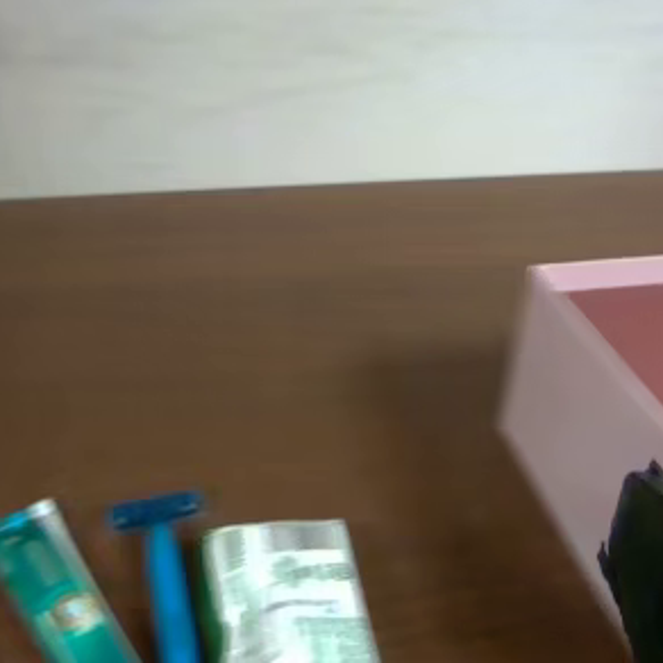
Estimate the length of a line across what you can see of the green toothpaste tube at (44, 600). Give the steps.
Real size ≈ 2.8 cm
Edge pixels: (19, 614), (89, 576)
Apparent size = sqrt((89 - 19)^2 + (614 - 576)^2) = 80 px
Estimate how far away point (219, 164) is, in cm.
61.5
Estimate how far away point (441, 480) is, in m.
0.338
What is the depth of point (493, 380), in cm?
40.1
